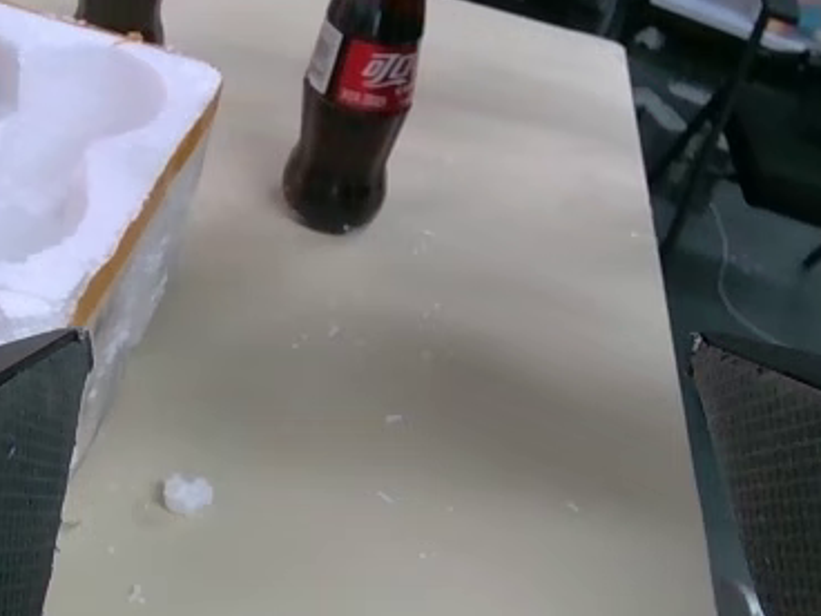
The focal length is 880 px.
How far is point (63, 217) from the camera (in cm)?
28.8
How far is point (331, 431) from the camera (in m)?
0.353
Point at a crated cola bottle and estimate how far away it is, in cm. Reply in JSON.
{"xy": [362, 68], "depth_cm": 40.4}
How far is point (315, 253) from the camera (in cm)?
44.1
